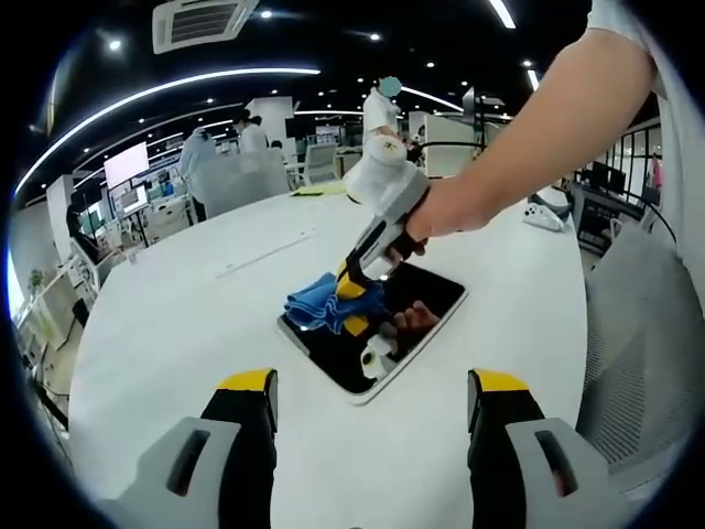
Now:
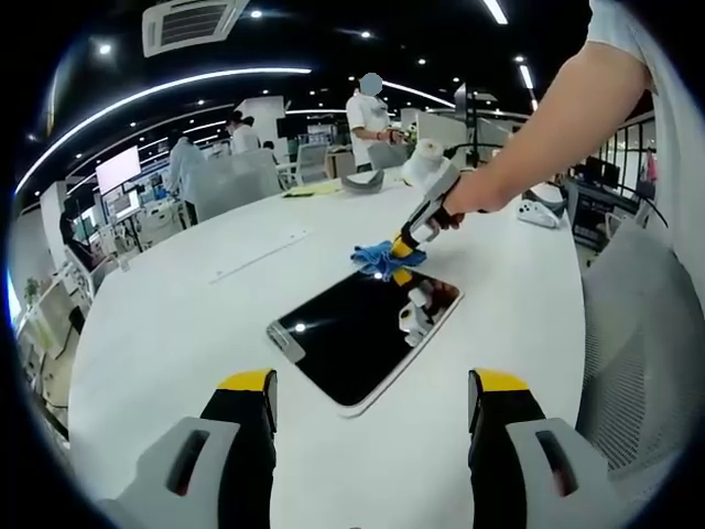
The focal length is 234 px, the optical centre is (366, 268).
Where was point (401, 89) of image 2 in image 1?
[410, 92]
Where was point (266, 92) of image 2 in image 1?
[274, 92]
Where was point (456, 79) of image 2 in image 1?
[464, 83]
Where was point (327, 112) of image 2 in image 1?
[336, 114]
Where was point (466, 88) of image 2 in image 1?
[474, 92]
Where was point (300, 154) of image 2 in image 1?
[308, 155]
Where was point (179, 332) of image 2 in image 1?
[185, 324]
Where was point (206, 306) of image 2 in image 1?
[213, 300]
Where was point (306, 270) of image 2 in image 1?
[314, 267]
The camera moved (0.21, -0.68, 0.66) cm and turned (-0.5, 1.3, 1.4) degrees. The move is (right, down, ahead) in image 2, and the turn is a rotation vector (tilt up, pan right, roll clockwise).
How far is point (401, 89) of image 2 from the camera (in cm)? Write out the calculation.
Match in image 1: (410, 92)
Lens distortion: too large to triangulate
Depth by eye ≈ 455.1 cm
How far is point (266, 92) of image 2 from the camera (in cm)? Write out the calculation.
Match in image 1: (274, 92)
Lens distortion: too large to triangulate
Depth by eye ≈ 402.9 cm
